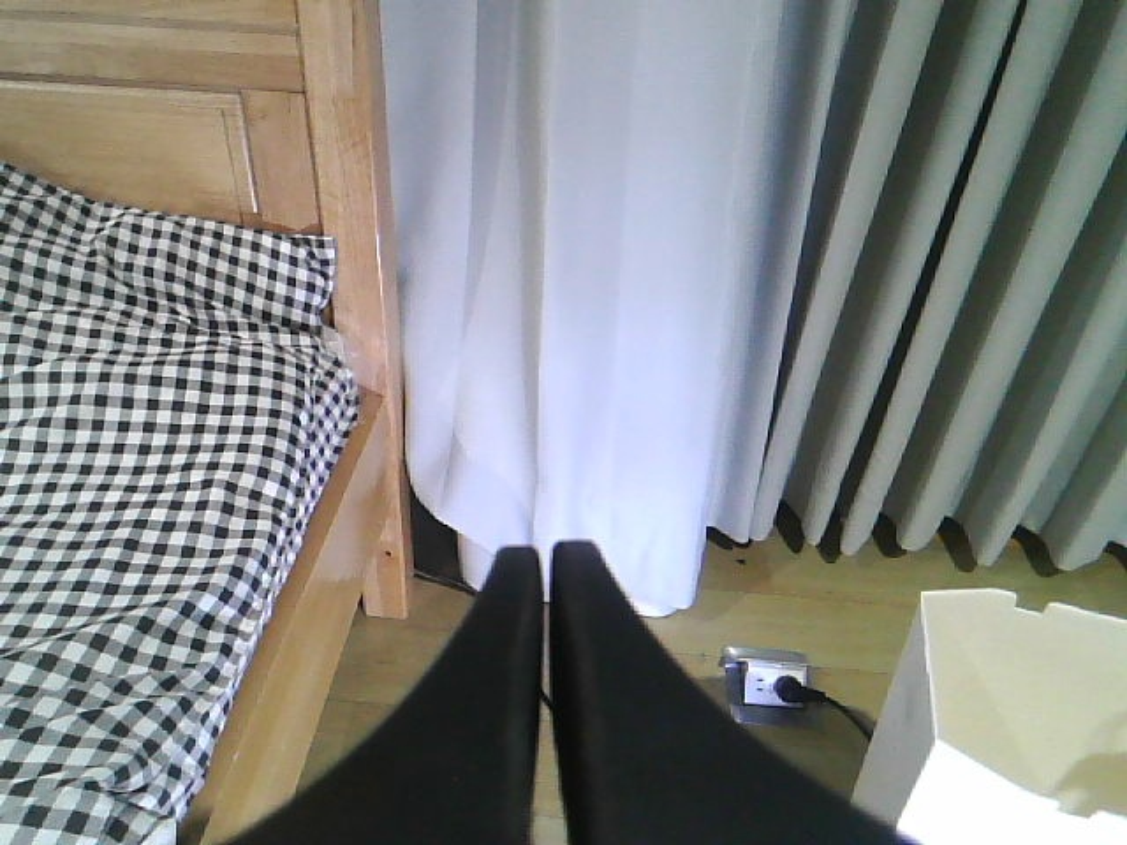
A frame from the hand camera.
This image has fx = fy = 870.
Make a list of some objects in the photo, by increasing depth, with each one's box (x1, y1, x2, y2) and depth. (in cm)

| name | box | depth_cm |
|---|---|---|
| black and white checkered sheet | [0, 165, 357, 843] | 76.4 |
| white box | [854, 590, 1127, 845] | 79.5 |
| wooden bed | [0, 0, 412, 841] | 87.3 |
| white curtain | [382, 0, 1127, 613] | 101.9 |
| gray curtain | [740, 0, 1127, 569] | 122.5 |

